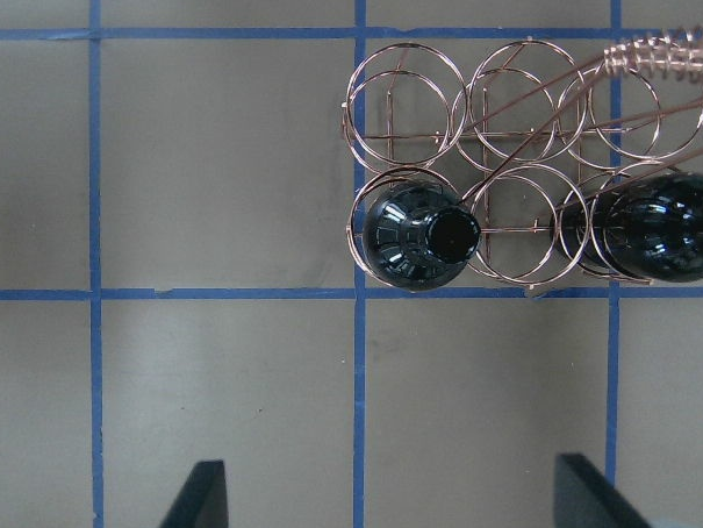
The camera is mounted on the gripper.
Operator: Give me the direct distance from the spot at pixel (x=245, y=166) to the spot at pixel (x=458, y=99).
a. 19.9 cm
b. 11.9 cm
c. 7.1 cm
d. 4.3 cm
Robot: a
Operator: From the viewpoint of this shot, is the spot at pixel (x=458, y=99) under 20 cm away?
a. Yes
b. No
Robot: b
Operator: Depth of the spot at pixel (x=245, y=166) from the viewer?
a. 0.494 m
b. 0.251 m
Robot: a
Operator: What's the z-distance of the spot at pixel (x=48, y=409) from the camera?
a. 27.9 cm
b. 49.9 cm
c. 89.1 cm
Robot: b
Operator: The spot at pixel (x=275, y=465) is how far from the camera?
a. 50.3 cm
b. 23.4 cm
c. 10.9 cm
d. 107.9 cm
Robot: a
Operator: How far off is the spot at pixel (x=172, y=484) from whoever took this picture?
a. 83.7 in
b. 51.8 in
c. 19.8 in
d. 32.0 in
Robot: c
